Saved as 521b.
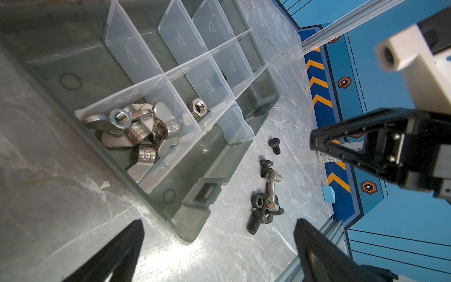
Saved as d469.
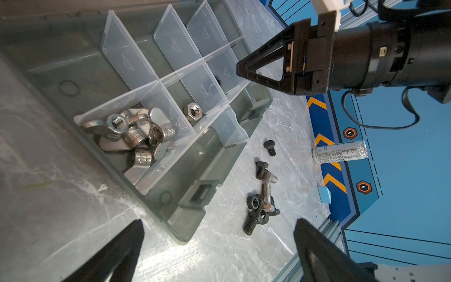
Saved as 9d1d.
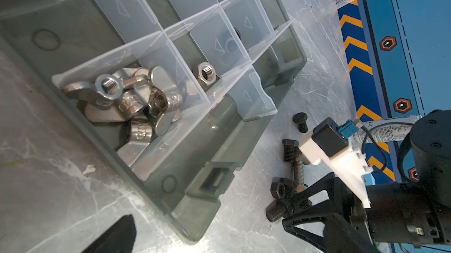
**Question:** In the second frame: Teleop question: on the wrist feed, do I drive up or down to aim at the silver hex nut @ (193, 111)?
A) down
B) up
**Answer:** B

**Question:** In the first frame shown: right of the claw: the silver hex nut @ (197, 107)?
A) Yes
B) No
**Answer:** B

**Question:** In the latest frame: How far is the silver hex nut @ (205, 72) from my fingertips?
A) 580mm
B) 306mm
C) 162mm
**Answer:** C

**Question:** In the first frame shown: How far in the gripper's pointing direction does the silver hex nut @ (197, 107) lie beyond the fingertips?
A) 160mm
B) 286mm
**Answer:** A

